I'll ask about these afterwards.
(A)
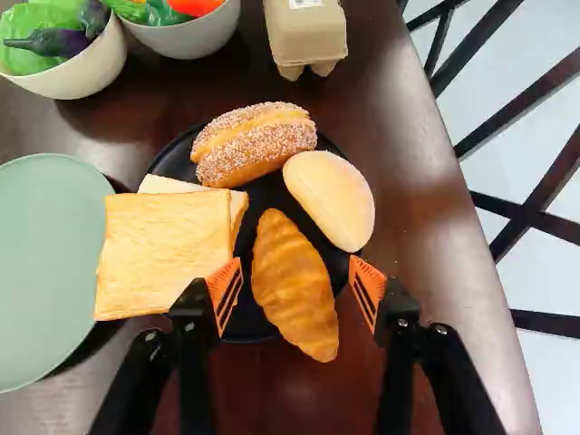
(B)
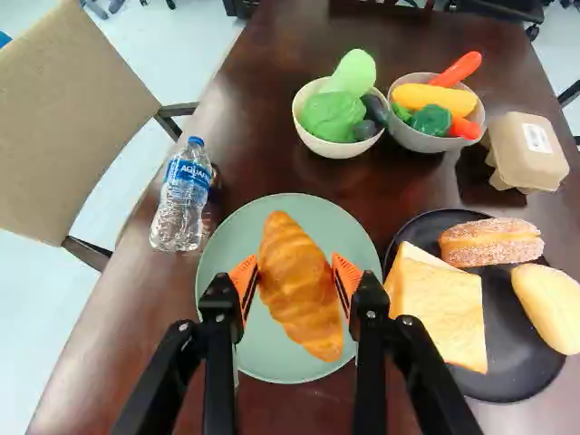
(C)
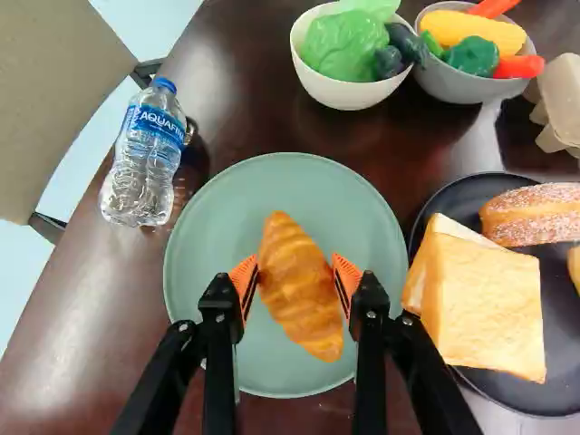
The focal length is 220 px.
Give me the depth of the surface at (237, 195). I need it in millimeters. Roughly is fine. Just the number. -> 260
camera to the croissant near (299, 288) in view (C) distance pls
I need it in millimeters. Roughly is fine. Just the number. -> 175
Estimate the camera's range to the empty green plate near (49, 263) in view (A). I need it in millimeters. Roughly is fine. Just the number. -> 225
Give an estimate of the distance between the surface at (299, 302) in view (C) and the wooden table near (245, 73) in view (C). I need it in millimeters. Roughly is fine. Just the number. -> 359
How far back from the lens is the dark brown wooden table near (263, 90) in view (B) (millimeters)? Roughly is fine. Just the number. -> 480
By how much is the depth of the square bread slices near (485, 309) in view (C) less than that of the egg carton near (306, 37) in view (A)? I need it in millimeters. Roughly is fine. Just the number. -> 68
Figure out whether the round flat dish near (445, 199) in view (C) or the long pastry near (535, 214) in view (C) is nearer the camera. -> long pastry
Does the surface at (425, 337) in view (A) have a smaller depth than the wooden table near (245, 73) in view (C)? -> yes
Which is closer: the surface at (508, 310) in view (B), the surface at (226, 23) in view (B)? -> surface at (508, 310) in view (B)
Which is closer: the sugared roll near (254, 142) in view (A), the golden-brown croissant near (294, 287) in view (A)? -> golden-brown croissant
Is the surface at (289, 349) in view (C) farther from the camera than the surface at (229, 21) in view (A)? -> no
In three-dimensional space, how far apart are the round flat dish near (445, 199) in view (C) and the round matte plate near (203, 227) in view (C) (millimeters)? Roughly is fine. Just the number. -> 288
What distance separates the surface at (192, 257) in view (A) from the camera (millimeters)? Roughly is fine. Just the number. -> 190
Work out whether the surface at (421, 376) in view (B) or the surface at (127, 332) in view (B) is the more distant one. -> surface at (127, 332) in view (B)
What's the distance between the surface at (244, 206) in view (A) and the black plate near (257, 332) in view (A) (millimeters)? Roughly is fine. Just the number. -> 127
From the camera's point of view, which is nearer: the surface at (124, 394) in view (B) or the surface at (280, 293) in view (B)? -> surface at (280, 293) in view (B)
